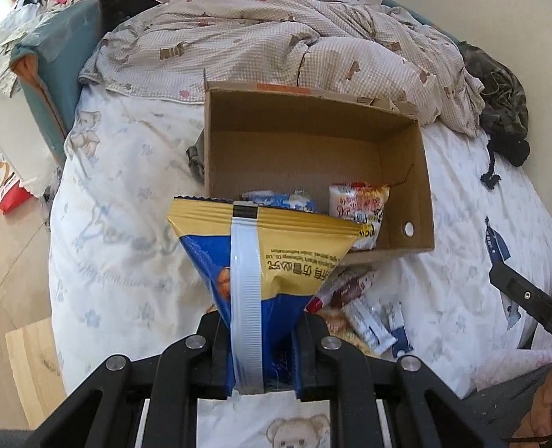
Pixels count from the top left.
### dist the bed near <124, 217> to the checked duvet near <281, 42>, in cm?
Just about 48.3 cm.

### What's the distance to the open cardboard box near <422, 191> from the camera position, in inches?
The camera is 12.6 in from the open cardboard box near <422, 191>.

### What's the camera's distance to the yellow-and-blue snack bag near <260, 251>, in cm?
Roughly 8.7 cm from the viewpoint.

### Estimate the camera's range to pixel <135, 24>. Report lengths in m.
That's 0.520 m.

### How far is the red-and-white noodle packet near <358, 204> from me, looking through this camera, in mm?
About 325 mm from the camera.

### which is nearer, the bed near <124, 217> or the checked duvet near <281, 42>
The bed, it seems.

